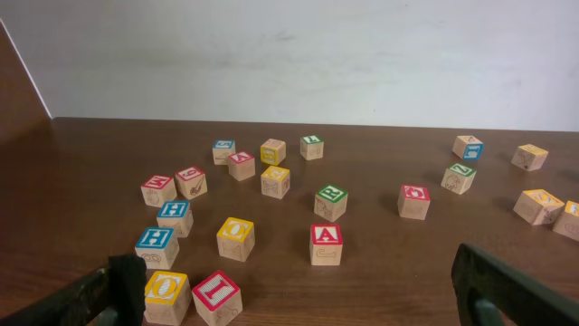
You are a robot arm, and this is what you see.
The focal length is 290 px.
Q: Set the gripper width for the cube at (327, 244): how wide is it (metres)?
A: 0.031 m.
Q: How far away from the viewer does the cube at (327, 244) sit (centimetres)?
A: 29.2 cm.
